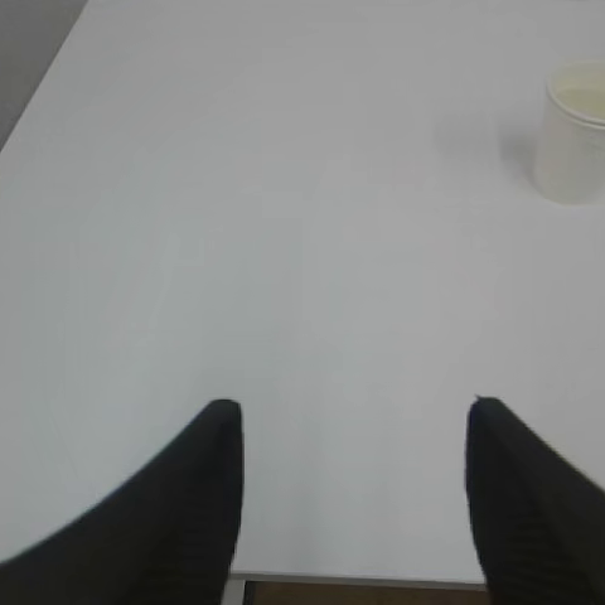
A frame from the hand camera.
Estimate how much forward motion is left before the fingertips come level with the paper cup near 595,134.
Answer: about 32.4 cm
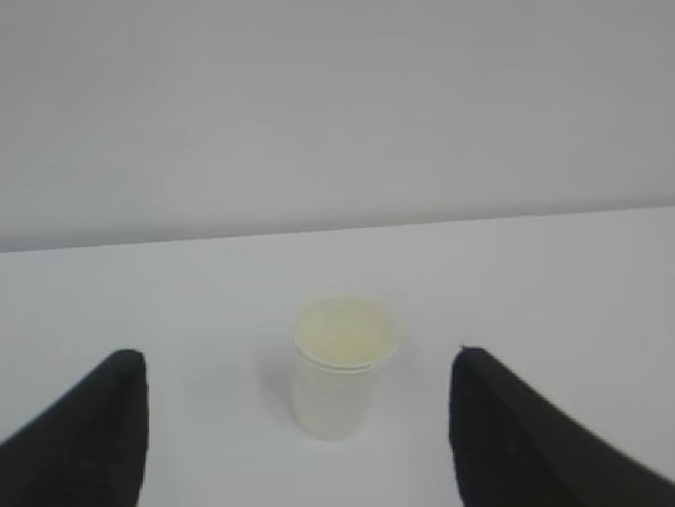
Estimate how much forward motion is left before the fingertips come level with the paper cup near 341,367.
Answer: about 23.8 cm
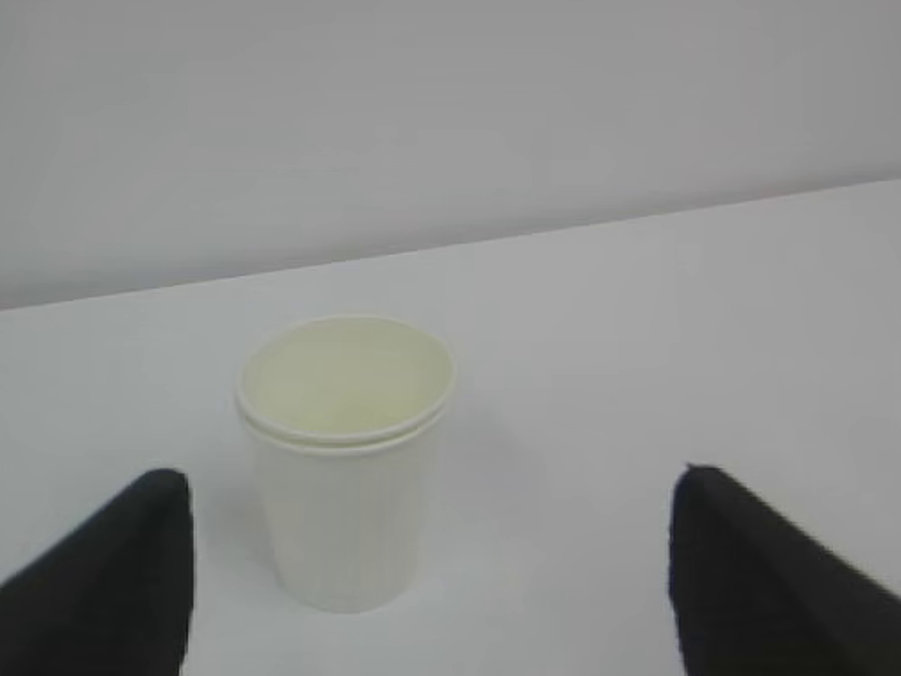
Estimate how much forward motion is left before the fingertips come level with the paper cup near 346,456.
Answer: about 12.9 cm
